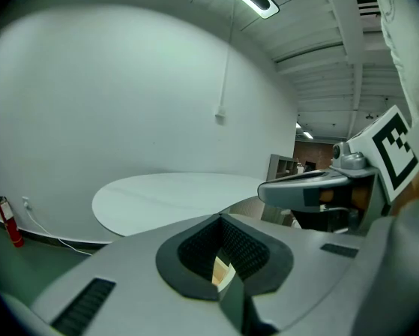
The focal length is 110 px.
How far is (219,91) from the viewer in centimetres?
90.6

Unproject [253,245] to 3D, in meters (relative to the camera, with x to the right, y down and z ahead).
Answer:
(0.028, 0.051, 0.064)

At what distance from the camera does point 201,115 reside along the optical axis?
88.2 cm

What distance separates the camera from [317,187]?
0.079m

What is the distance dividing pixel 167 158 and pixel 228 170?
2.032ft

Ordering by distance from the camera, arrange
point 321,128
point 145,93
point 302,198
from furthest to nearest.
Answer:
point 321,128 → point 145,93 → point 302,198

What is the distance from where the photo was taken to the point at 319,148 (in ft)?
13.453

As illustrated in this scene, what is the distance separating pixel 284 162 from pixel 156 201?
5.834 feet

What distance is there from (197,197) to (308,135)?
17.755 ft

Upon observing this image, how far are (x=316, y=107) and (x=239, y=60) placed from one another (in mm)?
2726

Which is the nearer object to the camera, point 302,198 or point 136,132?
point 302,198

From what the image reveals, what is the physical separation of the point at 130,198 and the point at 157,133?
1.691ft

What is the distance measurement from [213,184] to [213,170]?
33.7 centimetres

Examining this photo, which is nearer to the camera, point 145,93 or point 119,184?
point 119,184

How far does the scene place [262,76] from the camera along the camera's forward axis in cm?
111.7

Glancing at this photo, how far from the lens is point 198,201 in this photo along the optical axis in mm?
494

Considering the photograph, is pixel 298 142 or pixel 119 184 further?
pixel 298 142

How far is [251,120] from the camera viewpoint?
3.829 feet

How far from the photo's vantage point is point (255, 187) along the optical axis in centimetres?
77.8

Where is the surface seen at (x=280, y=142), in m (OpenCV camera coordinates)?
(1.137, -0.391, 1.585)

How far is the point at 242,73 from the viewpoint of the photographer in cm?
96.9

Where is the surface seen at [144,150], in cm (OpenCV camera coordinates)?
(-46.2, -11.9, 74.1)

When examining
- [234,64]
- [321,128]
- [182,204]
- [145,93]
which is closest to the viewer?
[182,204]
